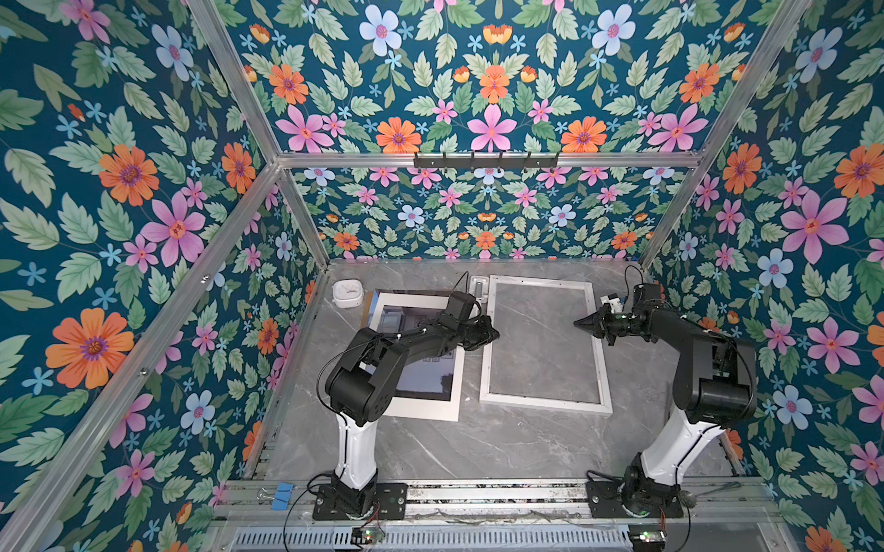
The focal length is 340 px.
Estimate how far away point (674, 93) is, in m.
0.82
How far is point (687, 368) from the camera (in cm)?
53.1
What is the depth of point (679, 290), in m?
1.07
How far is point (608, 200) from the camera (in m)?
1.07
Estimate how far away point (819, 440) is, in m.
0.65
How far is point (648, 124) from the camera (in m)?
0.89
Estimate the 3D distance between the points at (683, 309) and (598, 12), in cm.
83.6
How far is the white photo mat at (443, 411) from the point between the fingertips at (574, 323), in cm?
43.5
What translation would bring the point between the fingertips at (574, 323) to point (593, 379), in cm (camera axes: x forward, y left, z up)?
-1.5, -4.9, -15.4
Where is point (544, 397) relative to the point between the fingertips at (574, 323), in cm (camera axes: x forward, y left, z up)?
-3.3, 9.2, -19.9
